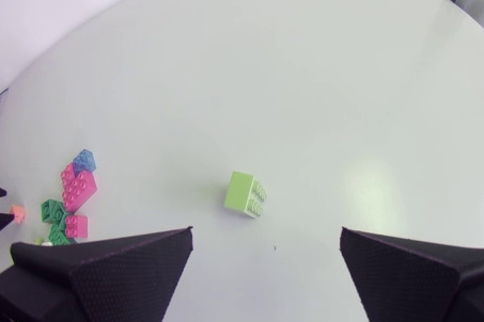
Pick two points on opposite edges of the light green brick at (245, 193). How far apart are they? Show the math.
Physical span ≈ 3.0 cm
Edges: (241, 211), (251, 175)
Span in pixels = sqrt((251 - 241)^2 + (211 - 175)^2) = 37 px
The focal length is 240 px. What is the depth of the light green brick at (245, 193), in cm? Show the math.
Distance = focal length * physical span / span in pixels = 240 * 3.0 / 37 = 19.5 cm
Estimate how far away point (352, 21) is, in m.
0.314
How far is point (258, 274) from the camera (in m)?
0.234
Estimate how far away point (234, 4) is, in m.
0.350
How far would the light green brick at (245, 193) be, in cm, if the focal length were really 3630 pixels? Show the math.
Distance = focal length * physical span / span in pixels = 3630 * 3.0 / 37 = 294.3 cm
